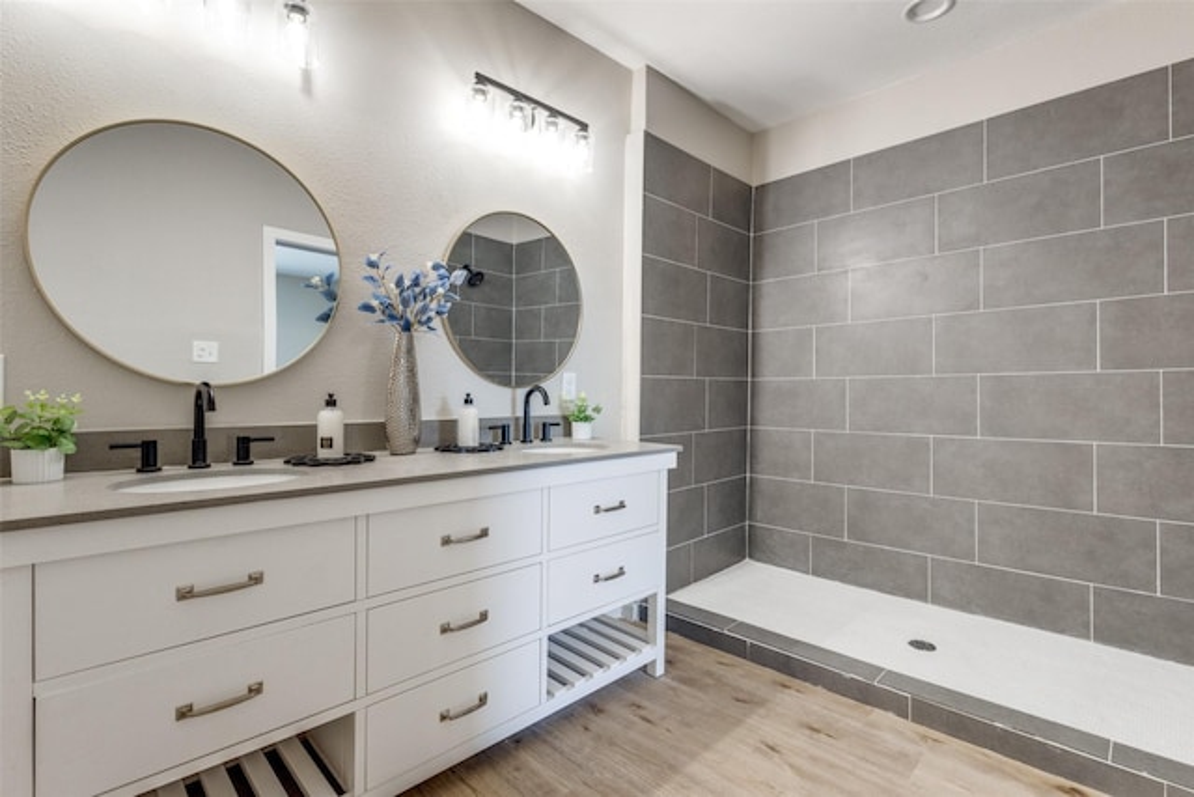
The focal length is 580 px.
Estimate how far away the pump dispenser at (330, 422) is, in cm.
164.1
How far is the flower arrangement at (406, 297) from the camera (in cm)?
179.7
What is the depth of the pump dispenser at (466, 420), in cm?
196.3
